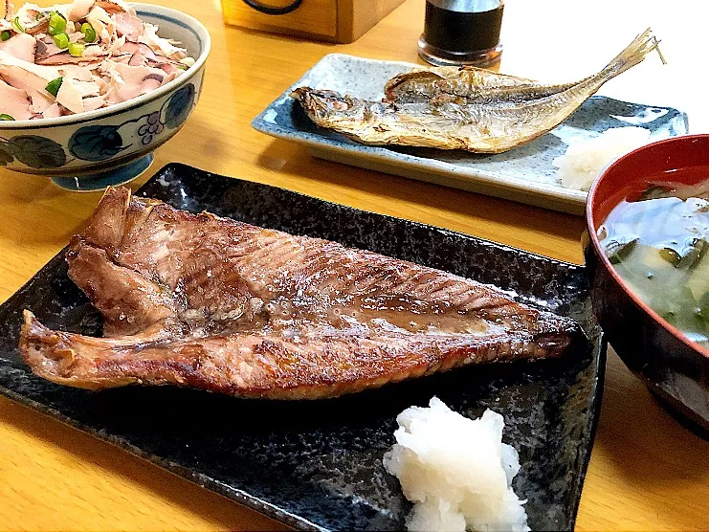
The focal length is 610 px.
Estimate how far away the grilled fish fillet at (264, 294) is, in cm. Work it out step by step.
Edge pixels: (80, 231), (563, 354)
True size ≈ 20.6 cm
Size in the image = √((563 - 80)² + (354 - 231)²) = 498 px
Distance from the camera = focal length · true size / size in the image = 610 · 20.6 / 498 = 25.2 cm
